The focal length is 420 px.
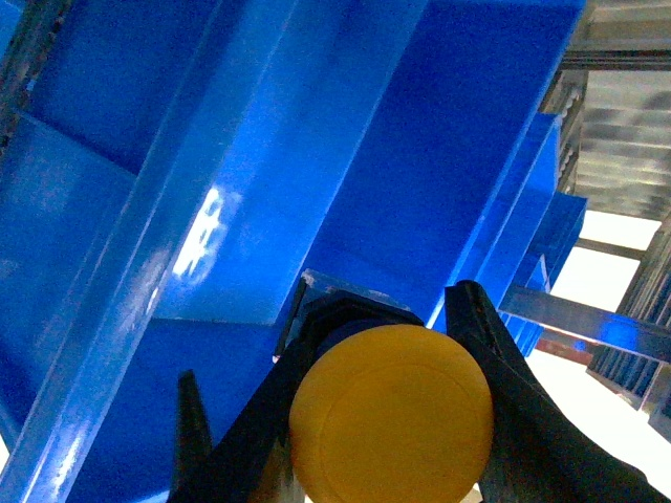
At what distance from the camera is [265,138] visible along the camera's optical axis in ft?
1.165

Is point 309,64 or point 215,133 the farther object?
point 309,64

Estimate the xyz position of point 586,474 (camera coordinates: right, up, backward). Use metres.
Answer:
(0.038, -0.033, -0.063)

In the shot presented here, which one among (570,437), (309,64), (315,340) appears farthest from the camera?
(309,64)

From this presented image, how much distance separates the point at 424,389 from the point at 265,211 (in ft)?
1.062

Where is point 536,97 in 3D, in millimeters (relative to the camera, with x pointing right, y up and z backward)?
(184, 147, -380)

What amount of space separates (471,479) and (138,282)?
0.101 m

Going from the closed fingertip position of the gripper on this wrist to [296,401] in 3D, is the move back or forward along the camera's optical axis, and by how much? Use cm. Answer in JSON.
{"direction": "back", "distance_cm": 2.5}

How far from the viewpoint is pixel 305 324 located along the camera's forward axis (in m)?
0.110

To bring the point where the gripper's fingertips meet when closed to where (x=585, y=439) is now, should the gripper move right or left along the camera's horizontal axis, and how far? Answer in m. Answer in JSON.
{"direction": "right", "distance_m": 0.032}

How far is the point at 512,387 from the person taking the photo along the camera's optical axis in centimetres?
8.0

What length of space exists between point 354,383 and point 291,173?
1.104 feet

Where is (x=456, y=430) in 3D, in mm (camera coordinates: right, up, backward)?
(22, -31, -75)

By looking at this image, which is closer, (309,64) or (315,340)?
(315,340)

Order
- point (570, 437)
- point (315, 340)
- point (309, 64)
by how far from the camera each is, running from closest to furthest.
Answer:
point (570, 437), point (315, 340), point (309, 64)

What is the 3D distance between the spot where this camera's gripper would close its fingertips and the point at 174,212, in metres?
0.069

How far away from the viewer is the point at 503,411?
7.9 centimetres

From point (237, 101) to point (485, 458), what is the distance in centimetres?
11.1

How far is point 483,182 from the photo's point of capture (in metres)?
0.381

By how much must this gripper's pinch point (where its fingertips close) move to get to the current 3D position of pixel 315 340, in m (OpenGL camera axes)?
(-0.014, 0.000, -0.006)

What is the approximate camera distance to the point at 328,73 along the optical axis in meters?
0.388

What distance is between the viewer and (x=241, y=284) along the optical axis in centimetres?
38.7

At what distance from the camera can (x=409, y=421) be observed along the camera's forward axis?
7.4 centimetres

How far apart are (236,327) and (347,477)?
336 millimetres

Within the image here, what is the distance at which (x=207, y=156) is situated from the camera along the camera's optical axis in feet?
0.405

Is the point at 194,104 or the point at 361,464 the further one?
the point at 194,104
